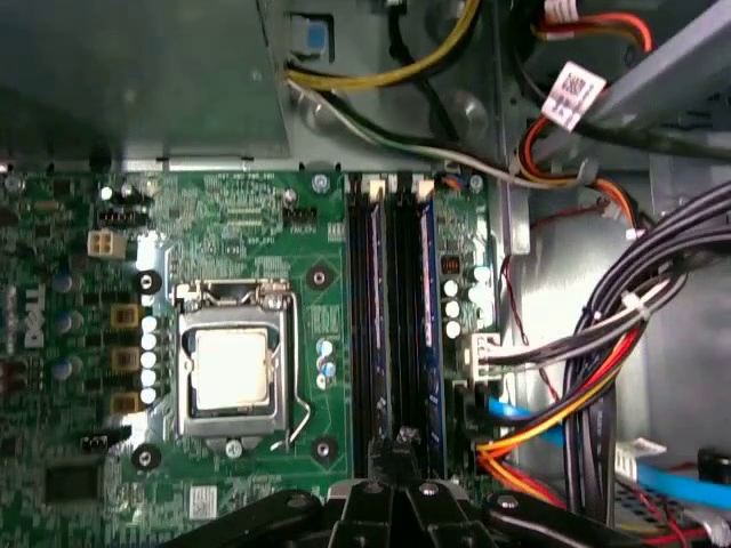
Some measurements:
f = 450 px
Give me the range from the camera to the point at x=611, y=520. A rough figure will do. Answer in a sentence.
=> The distance from the camera to the point at x=611, y=520 is 14 cm.
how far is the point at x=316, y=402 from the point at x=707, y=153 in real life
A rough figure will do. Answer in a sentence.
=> The direct distance between the point at x=707, y=153 and the point at x=316, y=402 works out to 17 cm.
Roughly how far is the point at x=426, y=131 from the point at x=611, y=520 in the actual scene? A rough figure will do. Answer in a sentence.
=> The distance separating the point at x=426, y=131 and the point at x=611, y=520 is roughly 18 cm.
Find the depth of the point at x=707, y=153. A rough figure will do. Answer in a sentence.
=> Seen from the camera, the point at x=707, y=153 lies at a depth of 15 cm.
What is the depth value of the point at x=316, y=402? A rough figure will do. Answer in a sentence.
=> The picture puts the point at x=316, y=402 at a depth of 20 cm.
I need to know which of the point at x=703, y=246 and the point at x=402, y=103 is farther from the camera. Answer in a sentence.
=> Looking at the point at x=703, y=246 and the point at x=402, y=103, the one further back is the point at x=402, y=103.
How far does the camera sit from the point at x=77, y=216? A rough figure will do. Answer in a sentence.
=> The point at x=77, y=216 is at a depth of 20 cm.
